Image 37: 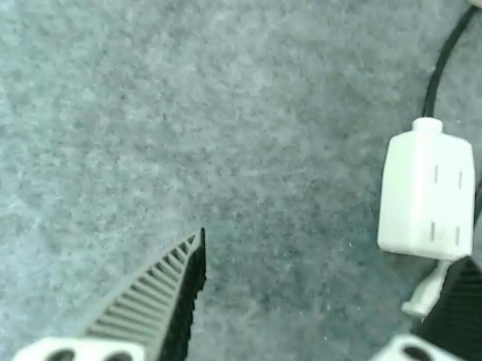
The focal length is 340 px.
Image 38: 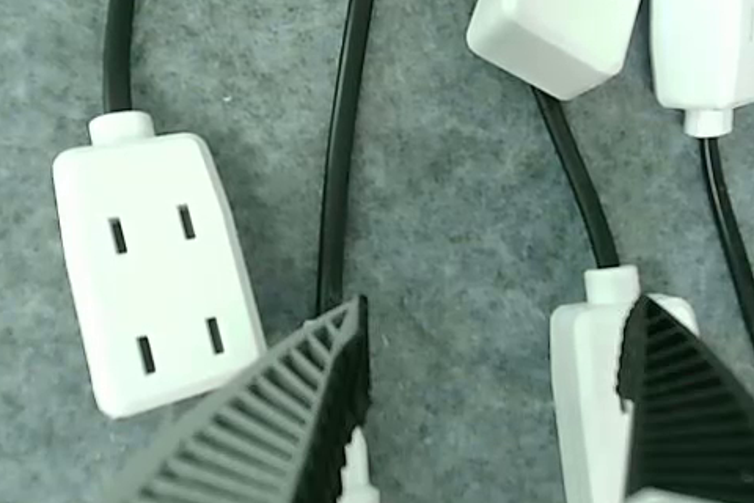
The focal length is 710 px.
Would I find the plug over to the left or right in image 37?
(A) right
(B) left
(A) right
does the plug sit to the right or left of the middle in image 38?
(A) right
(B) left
(B) left
